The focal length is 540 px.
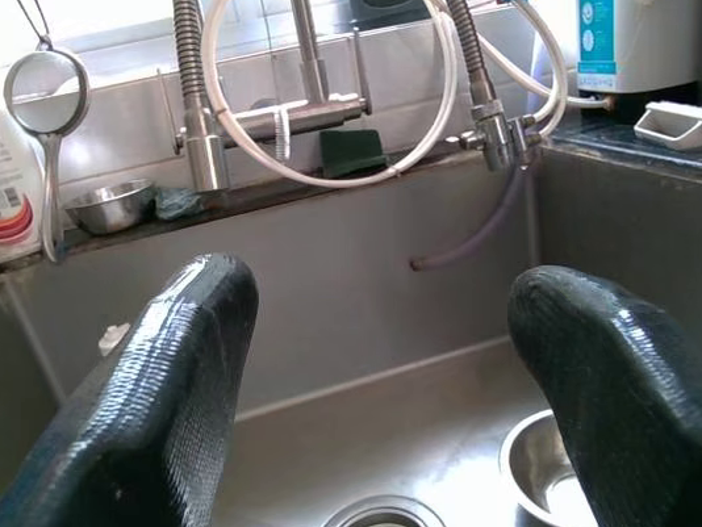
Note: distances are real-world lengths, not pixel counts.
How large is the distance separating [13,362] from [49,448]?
0.478 m

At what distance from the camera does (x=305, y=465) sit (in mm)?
494

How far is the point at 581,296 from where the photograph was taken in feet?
0.262

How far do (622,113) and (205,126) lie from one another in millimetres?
391

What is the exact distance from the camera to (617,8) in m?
0.444

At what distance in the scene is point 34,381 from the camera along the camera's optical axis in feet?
1.576

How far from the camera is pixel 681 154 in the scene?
365 mm

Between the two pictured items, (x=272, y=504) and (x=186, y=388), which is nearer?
(x=186, y=388)

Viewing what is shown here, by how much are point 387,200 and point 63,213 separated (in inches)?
11.98

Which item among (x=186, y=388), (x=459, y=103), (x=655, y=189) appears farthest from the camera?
(x=459, y=103)

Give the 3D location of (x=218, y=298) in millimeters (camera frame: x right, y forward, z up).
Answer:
(-20, 79, -5)

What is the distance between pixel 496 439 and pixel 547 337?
42.6 cm

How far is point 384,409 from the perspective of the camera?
21.25 inches

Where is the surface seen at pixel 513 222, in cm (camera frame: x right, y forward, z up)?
(17.2, 55.5, 4.4)

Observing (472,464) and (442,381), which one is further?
(442,381)

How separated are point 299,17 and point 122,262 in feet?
0.900

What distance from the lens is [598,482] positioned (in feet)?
0.243

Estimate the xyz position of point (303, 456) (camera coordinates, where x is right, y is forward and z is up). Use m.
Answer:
(-0.046, 0.504, -0.183)

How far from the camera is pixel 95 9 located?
1.790 ft

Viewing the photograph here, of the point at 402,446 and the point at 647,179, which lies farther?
the point at 402,446

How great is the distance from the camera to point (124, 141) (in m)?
0.507

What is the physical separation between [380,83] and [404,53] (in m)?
0.040

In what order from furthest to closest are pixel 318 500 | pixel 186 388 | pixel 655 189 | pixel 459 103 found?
pixel 459 103
pixel 318 500
pixel 655 189
pixel 186 388
